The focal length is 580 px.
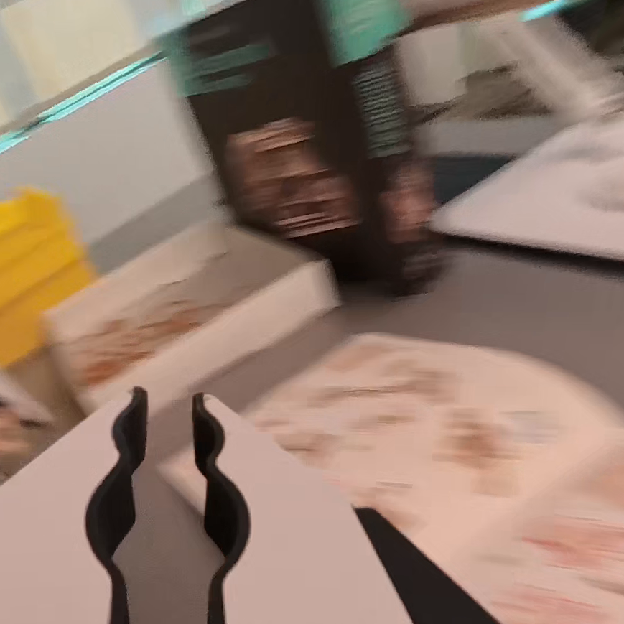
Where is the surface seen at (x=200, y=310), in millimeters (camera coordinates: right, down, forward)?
(-89, 2, 459)

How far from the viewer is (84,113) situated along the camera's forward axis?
2.723 metres

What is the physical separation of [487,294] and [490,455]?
0.140 m

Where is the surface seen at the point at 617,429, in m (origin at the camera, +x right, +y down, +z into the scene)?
(0.110, 0.048, 0.244)

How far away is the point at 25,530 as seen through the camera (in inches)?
3.03

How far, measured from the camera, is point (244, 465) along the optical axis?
3.97 inches

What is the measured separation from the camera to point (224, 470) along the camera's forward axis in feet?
0.323

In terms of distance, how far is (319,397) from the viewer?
308 millimetres

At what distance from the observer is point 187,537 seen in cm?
25.1

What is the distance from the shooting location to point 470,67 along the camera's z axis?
354.1cm

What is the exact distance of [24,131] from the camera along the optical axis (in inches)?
104.53

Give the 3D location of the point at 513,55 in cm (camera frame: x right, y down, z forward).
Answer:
(10.4, -13.5, 40.5)

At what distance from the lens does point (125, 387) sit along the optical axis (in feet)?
1.093
